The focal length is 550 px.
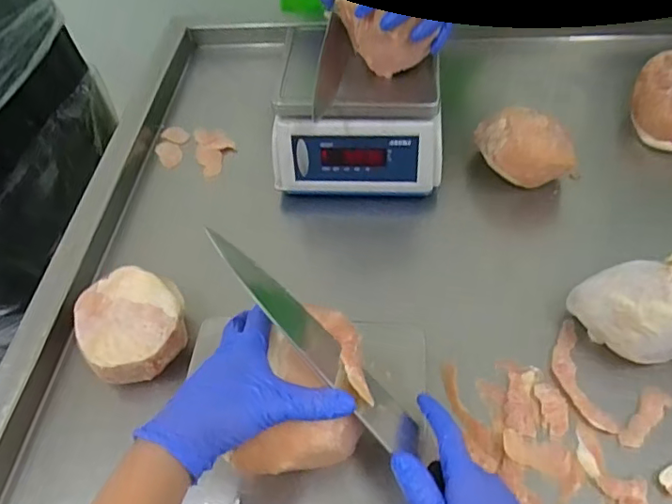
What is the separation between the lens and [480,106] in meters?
0.91

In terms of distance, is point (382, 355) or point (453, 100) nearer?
point (382, 355)

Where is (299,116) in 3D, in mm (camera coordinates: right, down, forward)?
(-48, -178, 718)

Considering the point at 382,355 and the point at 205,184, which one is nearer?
the point at 382,355

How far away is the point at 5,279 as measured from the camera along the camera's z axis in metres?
1.01

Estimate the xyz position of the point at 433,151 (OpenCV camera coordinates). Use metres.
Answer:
(0.128, -0.132, 0.721)

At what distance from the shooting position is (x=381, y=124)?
703mm

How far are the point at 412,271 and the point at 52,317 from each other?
48.3 cm

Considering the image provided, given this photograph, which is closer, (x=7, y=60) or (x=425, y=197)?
(x=425, y=197)

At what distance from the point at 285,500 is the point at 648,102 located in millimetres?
726

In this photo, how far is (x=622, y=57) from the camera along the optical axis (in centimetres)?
92.7

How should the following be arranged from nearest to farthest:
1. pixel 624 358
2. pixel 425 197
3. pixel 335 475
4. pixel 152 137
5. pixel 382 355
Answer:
pixel 335 475, pixel 382 355, pixel 624 358, pixel 425 197, pixel 152 137

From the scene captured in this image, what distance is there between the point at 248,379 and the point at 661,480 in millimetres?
429

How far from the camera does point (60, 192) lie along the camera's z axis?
1094mm

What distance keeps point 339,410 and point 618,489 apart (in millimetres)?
335

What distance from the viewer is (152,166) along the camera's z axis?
84.6 cm

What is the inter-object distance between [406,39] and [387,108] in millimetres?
86

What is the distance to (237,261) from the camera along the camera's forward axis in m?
0.40

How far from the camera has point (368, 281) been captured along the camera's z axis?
2.739 ft

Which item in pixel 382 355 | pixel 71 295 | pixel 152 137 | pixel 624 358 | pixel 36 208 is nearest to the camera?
pixel 382 355

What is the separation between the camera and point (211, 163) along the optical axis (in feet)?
2.77

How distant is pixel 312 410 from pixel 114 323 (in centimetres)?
32.7

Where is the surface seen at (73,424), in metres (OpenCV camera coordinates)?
(-0.300, 0.197, 0.629)
